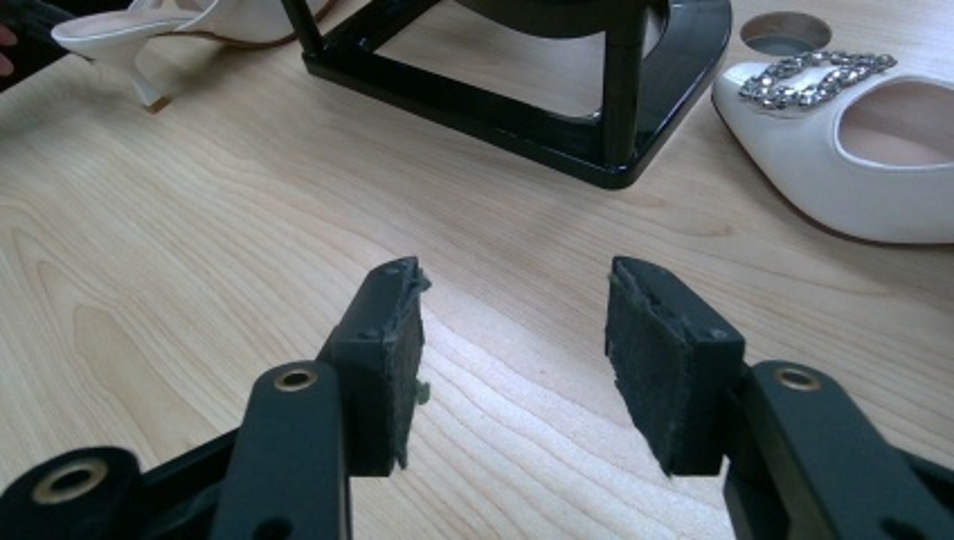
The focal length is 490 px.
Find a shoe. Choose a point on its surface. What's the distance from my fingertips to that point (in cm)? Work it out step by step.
Where the fingertips would meet: pixel (514, 298), depth ≈ 11.2 cm
Shoe: pixel (833, 145), depth ≈ 19.4 cm
Ahead = object depth - fingertip depth = 19.4 - 11.2 = 8.2 cm
Right of the fingertips ≈ 13.4 cm
Down from the fingertips ≈ -5.6 cm
Distance = √(ahead² + right² + down²) = √(8.2² + 13.4² + (-5.6)²) = 16.7 cm
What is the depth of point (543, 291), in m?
0.226
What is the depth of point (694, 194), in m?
0.242
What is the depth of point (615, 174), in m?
0.245
